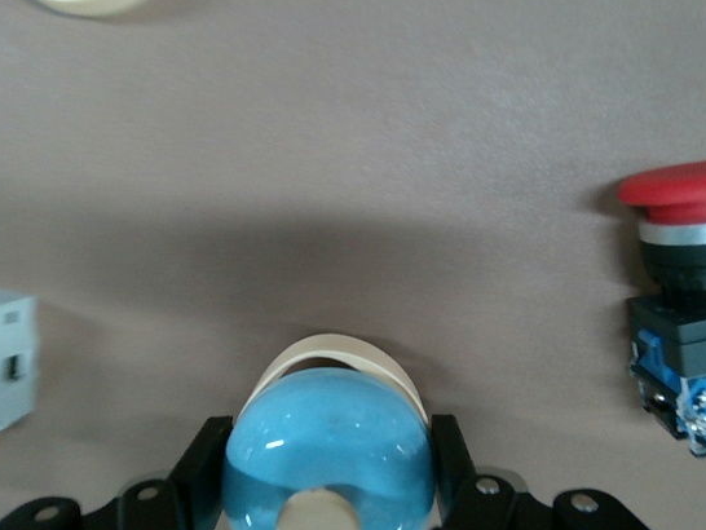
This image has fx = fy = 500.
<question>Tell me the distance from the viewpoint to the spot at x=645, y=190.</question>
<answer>About 131 millimetres</answer>
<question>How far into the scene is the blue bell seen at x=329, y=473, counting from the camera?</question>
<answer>About 117 millimetres</answer>
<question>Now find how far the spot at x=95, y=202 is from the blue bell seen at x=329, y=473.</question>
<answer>About 115 millimetres</answer>
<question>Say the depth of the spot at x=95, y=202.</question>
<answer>About 164 millimetres</answer>
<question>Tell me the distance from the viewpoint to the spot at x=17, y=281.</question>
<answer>About 170 millimetres</answer>
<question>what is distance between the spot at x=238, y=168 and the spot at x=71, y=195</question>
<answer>About 57 millimetres</answer>
